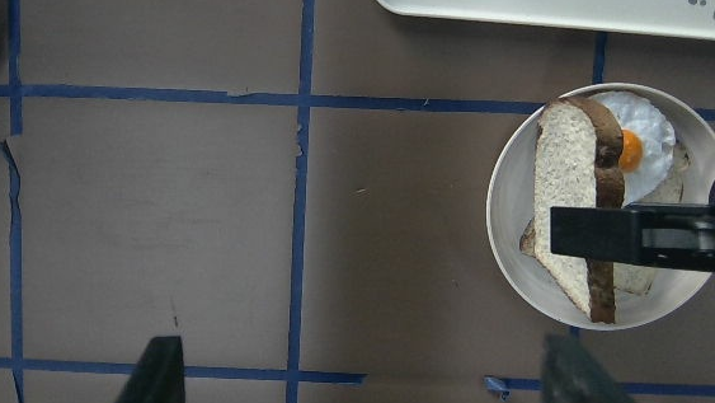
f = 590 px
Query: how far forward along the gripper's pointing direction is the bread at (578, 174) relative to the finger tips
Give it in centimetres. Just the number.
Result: 26.2
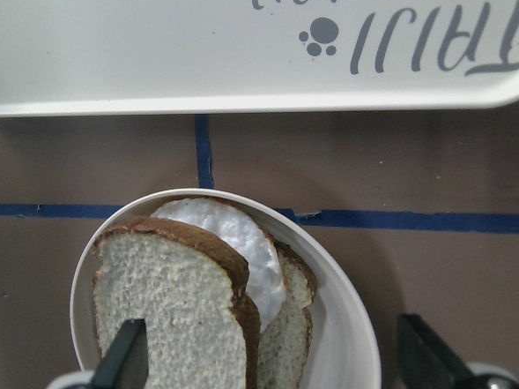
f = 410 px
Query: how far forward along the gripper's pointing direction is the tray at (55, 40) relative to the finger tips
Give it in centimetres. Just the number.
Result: 12.8
